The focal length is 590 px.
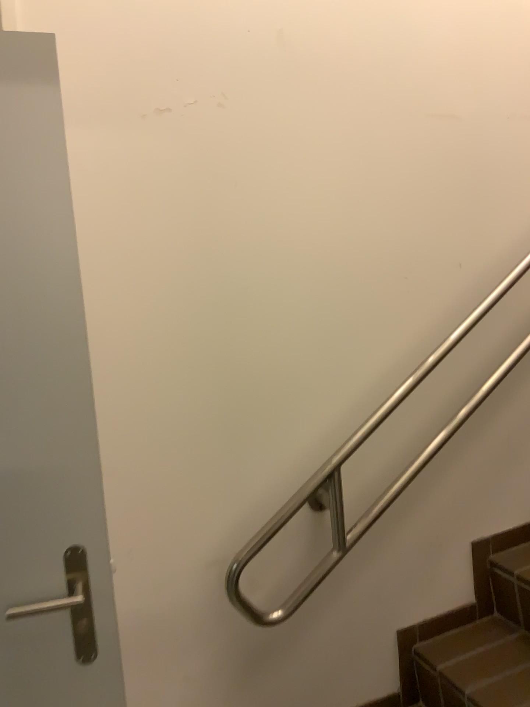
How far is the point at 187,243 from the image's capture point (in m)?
1.31

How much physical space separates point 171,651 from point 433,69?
1.58 m

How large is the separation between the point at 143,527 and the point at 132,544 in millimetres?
42

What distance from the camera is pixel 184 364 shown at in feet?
4.36

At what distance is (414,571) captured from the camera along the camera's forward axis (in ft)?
5.33

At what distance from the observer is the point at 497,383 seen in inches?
65.8

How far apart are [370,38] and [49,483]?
126 centimetres

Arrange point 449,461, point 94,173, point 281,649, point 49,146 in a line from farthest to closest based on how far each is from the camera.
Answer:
point 449,461
point 281,649
point 94,173
point 49,146

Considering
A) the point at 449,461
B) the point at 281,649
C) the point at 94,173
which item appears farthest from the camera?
the point at 449,461

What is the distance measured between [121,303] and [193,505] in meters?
0.49

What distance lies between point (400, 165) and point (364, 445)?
72 centimetres

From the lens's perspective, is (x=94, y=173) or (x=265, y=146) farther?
(x=265, y=146)

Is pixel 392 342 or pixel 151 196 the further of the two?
pixel 392 342

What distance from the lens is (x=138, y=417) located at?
4.25 feet

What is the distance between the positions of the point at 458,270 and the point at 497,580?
877 mm

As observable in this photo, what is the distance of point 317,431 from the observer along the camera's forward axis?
1474 mm

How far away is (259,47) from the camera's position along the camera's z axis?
1.35 metres

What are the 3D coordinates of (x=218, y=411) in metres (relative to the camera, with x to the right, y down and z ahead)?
(-0.11, 0.15, 1.37)

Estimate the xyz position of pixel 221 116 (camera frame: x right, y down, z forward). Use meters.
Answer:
(-0.10, -0.52, 1.33)

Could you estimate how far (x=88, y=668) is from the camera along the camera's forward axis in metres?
1.12

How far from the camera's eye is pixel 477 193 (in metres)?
1.63

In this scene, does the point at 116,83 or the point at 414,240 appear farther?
the point at 414,240

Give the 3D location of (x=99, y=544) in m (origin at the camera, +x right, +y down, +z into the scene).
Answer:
(-0.31, 0.37, 1.12)
